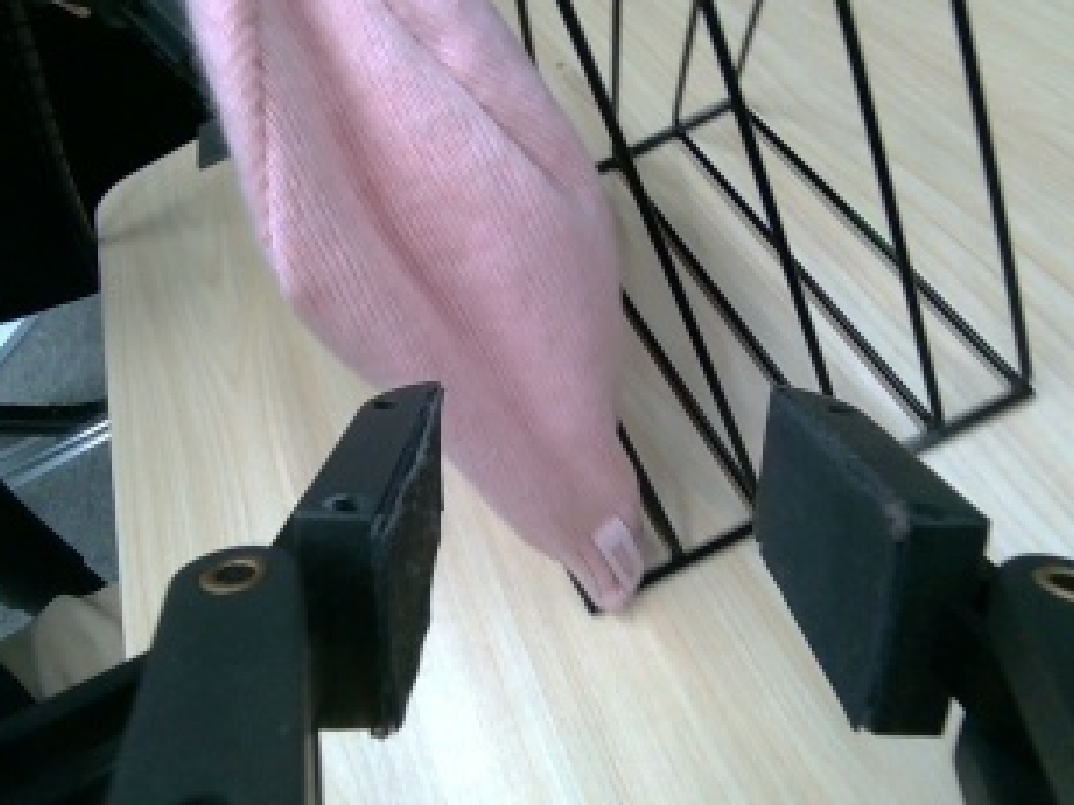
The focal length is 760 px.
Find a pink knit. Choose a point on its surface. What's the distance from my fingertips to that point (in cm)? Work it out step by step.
Where the fingertips would meet: at (586, 443), depth ≈ 11.2 cm
Pink knit: at (421, 187), depth ≈ 15.1 cm
Ahead = object depth − fingertip depth = 15.1 − 11.2 = 3.9 cm
Right of the fingertips ≈ -3.0 cm
Down from the fingertips ≈ -4.8 cm
Distance = √(ahead² + right² + down²) = √(3.9² + (-3.0)² + (-4.8)²) = 6.9 cm
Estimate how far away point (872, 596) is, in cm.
7.5
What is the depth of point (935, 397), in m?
0.23
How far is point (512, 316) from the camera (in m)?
0.17
